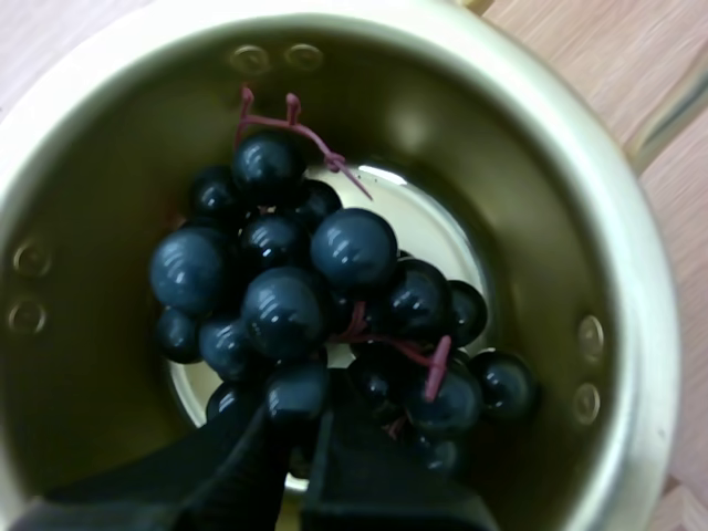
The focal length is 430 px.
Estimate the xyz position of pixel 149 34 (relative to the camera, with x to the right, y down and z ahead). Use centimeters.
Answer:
(-4.9, -5.6, 10.1)

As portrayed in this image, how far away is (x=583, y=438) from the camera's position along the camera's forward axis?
0.09 metres

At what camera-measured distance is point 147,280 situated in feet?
0.50

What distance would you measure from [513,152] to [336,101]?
2.15 inches

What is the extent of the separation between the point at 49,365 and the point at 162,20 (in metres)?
0.10

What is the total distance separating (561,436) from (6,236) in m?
0.14

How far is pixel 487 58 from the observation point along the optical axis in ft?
0.29

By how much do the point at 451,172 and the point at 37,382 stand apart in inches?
5.34

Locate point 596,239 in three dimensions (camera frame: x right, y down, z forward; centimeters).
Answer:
(5.1, -0.6, 9.0)

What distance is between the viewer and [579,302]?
10.1 cm

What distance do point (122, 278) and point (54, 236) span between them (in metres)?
0.03

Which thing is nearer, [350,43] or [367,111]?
[350,43]

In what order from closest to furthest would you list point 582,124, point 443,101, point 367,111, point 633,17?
point 582,124
point 443,101
point 367,111
point 633,17

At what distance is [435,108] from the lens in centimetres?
11.5

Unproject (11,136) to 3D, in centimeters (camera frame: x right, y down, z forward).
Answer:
(-8.3, -3.2, 10.2)

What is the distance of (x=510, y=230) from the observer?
131mm

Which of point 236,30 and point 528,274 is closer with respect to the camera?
point 236,30

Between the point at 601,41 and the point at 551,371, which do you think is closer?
the point at 551,371

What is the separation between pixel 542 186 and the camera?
102 mm

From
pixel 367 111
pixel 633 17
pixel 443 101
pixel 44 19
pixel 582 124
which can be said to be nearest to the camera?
pixel 582 124

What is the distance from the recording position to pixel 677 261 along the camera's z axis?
0.493 feet

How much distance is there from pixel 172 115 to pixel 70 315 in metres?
0.07

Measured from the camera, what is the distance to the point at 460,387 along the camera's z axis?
0.10m
